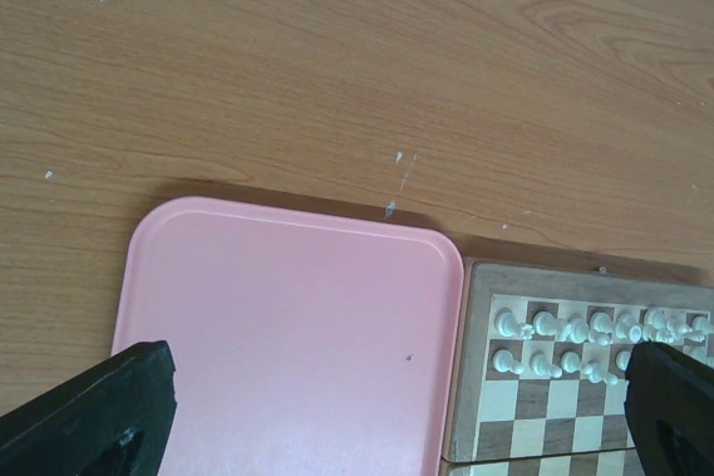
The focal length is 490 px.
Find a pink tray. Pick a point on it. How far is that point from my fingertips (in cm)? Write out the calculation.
Where the fingertips would meet: pixel (400, 373), depth: about 9.5 cm
Pink tray: pixel (308, 325), depth: about 32.3 cm
Ahead = object depth - fingertip depth = 32.3 - 9.5 = 22.8 cm
Right of the fingertips: about -5.9 cm
Down from the fingertips: about 5.1 cm
Total distance = sqrt(ahead^2 + right^2 + down^2) = sqrt(22.8^2 + (-5.9)^2 + 5.1^2) = 24.1 cm
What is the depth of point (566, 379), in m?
0.385
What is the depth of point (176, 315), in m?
0.290
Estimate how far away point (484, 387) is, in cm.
35.4
